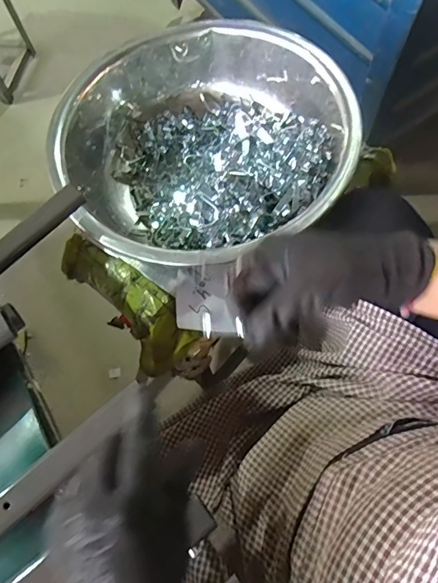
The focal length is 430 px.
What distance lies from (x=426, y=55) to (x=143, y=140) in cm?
93.0

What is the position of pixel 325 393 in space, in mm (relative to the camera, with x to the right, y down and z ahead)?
(125, 119, 499)

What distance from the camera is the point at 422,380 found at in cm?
43.3

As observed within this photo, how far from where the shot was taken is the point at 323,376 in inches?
20.18

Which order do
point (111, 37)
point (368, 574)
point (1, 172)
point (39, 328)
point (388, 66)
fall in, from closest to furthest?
point (368, 574) < point (388, 66) < point (39, 328) < point (1, 172) < point (111, 37)

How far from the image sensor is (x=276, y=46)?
0.590m

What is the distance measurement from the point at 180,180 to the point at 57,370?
808mm

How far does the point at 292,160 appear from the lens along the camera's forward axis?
1.658ft

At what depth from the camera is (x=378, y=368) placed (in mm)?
462

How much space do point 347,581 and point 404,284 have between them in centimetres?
21.0

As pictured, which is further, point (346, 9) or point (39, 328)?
point (39, 328)

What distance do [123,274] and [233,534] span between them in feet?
1.122

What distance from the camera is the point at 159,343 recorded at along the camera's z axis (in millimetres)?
546

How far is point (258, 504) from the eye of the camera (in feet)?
1.492

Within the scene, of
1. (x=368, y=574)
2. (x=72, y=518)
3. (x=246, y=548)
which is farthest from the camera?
(x=246, y=548)

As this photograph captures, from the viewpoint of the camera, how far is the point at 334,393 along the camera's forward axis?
0.488 metres

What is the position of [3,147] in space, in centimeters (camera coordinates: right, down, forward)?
(-74.6, -49.8, 148.0)

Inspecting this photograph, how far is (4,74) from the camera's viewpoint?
1.588 m

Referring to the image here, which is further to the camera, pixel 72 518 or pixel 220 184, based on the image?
pixel 220 184

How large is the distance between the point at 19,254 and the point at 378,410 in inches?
16.23

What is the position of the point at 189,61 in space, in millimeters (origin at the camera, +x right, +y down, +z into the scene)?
(-44, -340, 630)

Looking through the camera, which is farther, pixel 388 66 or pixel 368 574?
pixel 388 66

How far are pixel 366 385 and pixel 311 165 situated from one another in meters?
0.269
